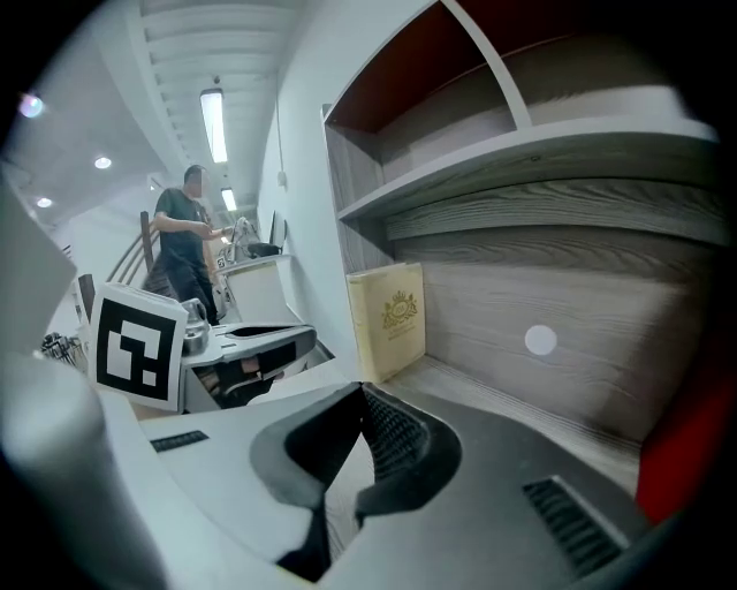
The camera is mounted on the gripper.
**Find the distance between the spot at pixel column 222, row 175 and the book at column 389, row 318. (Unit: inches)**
roughly 154.0 inches

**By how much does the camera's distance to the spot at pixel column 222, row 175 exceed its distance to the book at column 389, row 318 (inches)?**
roughly 74.2 inches

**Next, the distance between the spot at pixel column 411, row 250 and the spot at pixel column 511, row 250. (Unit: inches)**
roughly 7.6 inches

